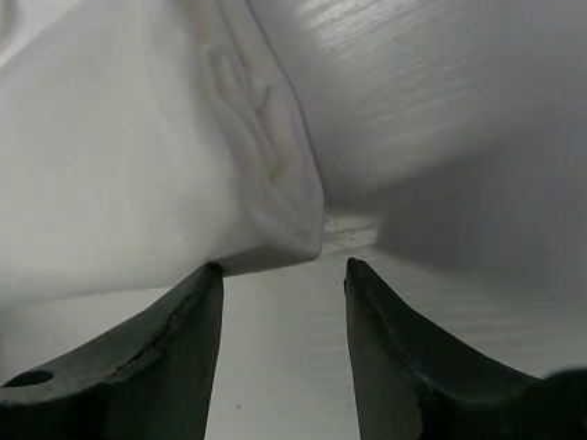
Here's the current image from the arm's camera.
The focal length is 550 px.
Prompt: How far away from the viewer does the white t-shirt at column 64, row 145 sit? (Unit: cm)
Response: 15.4 centimeters

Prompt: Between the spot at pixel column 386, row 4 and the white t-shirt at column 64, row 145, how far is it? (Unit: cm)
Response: 9.5 centimeters

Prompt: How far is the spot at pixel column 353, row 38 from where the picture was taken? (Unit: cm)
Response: 13.4 centimeters

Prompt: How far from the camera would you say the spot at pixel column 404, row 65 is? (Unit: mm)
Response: 131 millimeters

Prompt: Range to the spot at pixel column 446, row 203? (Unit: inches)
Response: 5.6 inches

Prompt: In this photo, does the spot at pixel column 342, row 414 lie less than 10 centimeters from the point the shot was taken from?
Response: no

